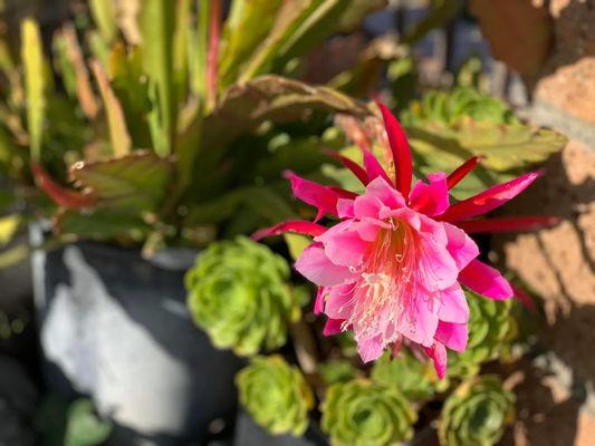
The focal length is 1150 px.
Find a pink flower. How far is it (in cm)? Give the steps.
Pixel: (401, 251)
Edges: (258, 231), (506, 280)
Apparent size = √((506 - 258)² + (280 - 231)²) = 253 px
Real size ≈ 12.6 cm
Distance = focal length × real size / apparent size = 1150 × 12.6 / 253 = 57.3 cm
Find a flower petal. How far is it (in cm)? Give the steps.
Pixel: (488, 199)
Edges: (439, 219), (539, 174)
Apparent size = √((539 - 439)² + (219 - 174)²) = 110 px
Real size ≈ 5.5 cm
Distance = focal length × real size / apparent size = 1150 × 5.5 / 110 = 57.5 cm
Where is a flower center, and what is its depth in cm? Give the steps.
Pixel: (386, 284)
Edges: (373, 336), (401, 221)
Apparent size = √((401 - 373)² + (336 - 221)²) = 118 px
Real size ≈ 6.0 cm
Distance = focal length × real size / apparent size = 1150 × 6.0 / 118 = 58.5 cm
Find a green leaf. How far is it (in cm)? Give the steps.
Pixel: (271, 107)
Edges: (204, 120), (363, 105)
Apparent size = √((363 - 204)² + (120 - 105)²) = 160 px
Real size ≈ 10.3 cm
Distance = focal length × real size / apparent size = 1150 × 10.3 / 160 = 74.0 cm
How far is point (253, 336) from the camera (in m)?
0.769
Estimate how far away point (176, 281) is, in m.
0.864
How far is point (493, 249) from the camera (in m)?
0.840
